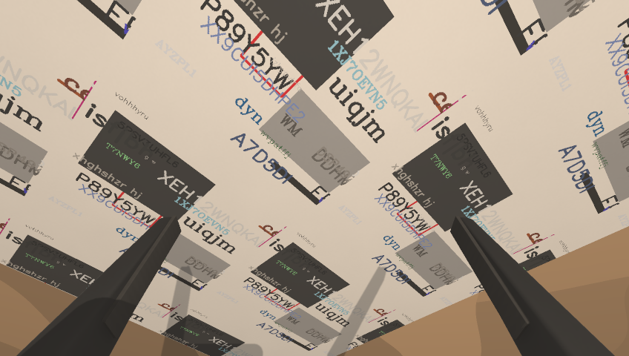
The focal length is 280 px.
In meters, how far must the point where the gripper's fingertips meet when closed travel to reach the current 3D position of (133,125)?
0.069

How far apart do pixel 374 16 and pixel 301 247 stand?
0.091 metres

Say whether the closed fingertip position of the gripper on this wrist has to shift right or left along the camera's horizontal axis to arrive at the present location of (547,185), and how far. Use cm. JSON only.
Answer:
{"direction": "right", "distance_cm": 8.8}

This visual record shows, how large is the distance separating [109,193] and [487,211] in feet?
0.492

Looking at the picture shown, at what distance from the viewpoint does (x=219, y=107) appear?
8.8 cm

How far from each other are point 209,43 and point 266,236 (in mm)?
76

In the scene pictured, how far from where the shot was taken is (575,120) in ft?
0.297

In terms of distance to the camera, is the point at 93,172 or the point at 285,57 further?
the point at 93,172

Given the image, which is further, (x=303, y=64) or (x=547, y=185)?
(x=547, y=185)

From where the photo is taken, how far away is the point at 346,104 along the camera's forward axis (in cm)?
8.8

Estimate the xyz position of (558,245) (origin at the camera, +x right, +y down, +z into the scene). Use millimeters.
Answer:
(108, 30, 121)

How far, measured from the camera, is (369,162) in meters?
0.099

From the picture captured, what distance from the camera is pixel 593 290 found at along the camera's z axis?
0.138 meters

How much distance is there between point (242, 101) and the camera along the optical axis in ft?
0.287

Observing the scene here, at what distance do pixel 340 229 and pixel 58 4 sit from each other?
0.372 ft

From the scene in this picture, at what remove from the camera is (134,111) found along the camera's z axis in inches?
3.52

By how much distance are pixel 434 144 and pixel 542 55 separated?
3.8 cm

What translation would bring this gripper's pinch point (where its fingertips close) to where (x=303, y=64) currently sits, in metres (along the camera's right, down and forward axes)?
(-0.004, -0.048, -0.004)

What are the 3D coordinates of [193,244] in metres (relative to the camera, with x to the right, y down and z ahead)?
(-0.054, 0.029, 0.122)

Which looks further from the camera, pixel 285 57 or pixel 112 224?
pixel 112 224

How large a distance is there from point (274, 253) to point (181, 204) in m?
0.045

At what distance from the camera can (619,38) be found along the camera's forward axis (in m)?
0.078

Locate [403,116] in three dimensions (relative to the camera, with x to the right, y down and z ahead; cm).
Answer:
(2.9, -2.0, 9.0)

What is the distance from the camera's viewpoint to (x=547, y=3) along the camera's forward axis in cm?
7.3
